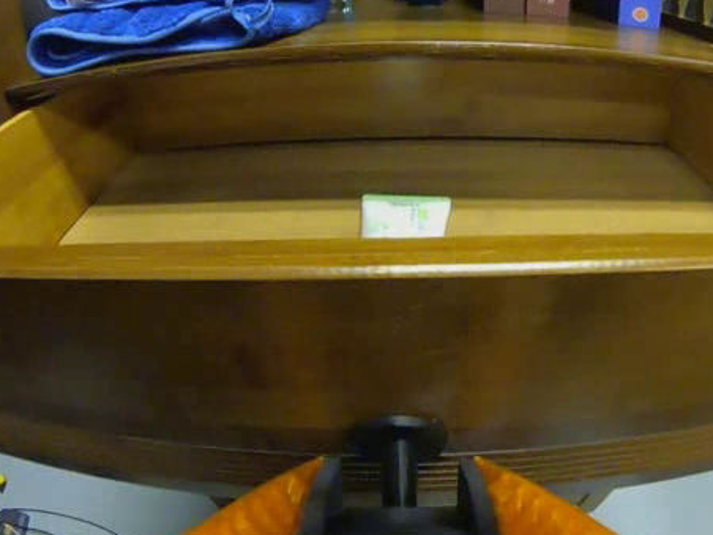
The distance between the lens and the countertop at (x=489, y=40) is 259 mm.
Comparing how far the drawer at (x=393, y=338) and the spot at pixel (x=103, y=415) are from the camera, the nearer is the drawer at (x=393, y=338).
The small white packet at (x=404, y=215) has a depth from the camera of 305 mm.
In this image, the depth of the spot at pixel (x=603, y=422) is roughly 137 mm.
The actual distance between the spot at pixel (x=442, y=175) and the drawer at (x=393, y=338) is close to 276 mm.
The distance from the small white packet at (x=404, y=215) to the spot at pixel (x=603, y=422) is 195 mm.
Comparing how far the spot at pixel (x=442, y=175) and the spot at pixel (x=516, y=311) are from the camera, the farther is the spot at pixel (x=442, y=175).
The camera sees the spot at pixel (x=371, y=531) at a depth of 108 mm.
